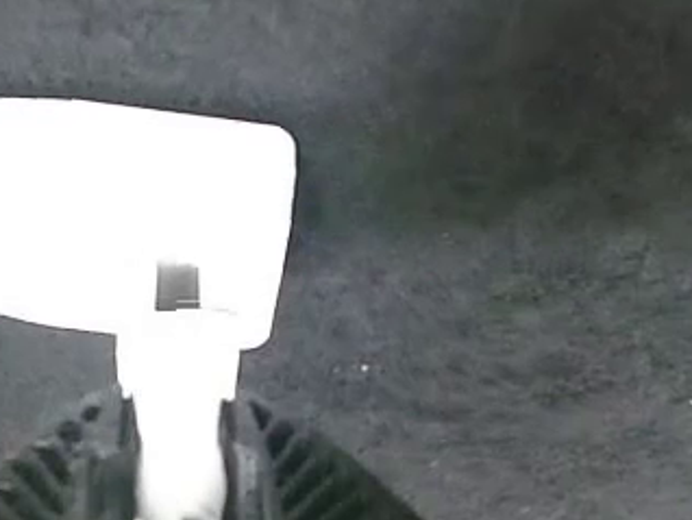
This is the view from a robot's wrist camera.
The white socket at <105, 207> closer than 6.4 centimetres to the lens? No.
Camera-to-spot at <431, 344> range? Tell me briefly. Approximately 17.6 centimetres.
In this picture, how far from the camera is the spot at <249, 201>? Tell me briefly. Somewhere near 13.5 centimetres.
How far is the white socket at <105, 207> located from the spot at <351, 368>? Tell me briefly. Approximately 6.3 centimetres.
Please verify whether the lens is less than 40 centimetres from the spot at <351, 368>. Yes.
